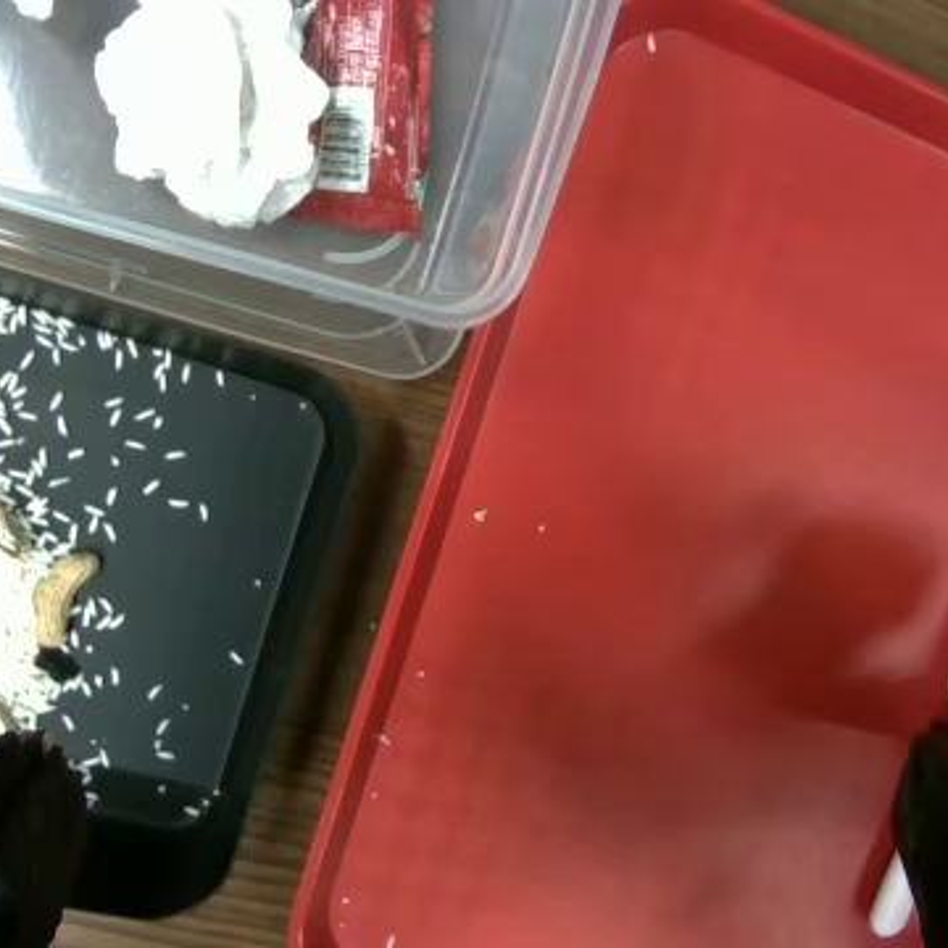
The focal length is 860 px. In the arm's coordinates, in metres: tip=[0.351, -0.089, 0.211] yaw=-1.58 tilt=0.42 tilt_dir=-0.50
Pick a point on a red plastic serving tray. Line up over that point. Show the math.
Red plastic serving tray: at (822, 383)
Spot straight below the gripper: (359, 516)
Gap right in the picture ≈ 0.185 m
Gap up in the picture ≈ 0.052 m
Picture right, in the arm's axes = (cos(yaw), sin(yaw)) = (cos(-1.58), sin(-1.58)) = (-0.009, -1.000)
Picture up, in the arm's axes = (-sin(yaw), cos(yaw)) = (1.000, -0.009)
Move = gap right × picture right + gap up × picture up = 0.185 × (-0.009, -1.000) + 0.052 × (1.000, -0.009) = (0.050, -0.185) m
Target = tip + move = (0.351, -0.089) + (0.050, -0.185) = (0.401, -0.274) m
Length of the move = √(0.050² + (-0.185)²) = 0.192 m
Lined up already (within 0.02 m)? 0.192 ≥ 0.02, so no
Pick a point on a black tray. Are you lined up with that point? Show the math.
Black tray: at (214, 593)
Spot straight below the gripper: (359, 516)
Gap right in the picture ≈ -0.051 m
Gap up in the picture ≈ -0.026 m
Picture right, in the arm's axes = (cos(yaw), sin(yaw)) = (cos(-1.58), sin(-1.58)) = (-0.009, -1.000)
Picture up, in the arm's axes = (-sin(yaw), cos(yaw)) = (1.000, -0.009)
Move = gap right × picture right + gap up × picture up = -0.051 × (-0.009, -1.000) + (-0.026) × (1.000, -0.009) = (-0.026, 0.051) m
Target = tip + move = (0.351, -0.089) + (-0.026, 0.051) = (0.325, -0.038) m
Length of the move = √((-0.026)² + 0.051²) = 0.057 m
Lined up (within 0.02 m)? 0.057 ≥ 0.02, so no
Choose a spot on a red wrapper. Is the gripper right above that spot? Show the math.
Red wrapper: at (367, 48)
Spot straight below the gripper: (359, 516)
Gap right in the picture ≈ 0.001 m
Gap up in the picture ≈ 0.156 m
Picture right, in the arm's axes = (cos(yaw), sin(yaw)) = (cos(-1.58), sin(-1.58)) = (-0.009, -1.000)
Picture up, in the arm's axes = (-sin(yaw), cos(yaw)) = (1.000, -0.009)
Move = gap right × picture right + gap up × picture up = 0.001 × (-0.009, -1.000) + 0.156 × (1.000, -0.009) = (0.156, -0.002) m
Target = tip + move = (0.351, -0.089) + (0.156, -0.002) = (0.507, -0.091) m
Length of the move = √(0.156² + (-0.002)²) = 0.156 m
Lined up (within 0.02 m)? 0.156 ≥ 0.02, so no
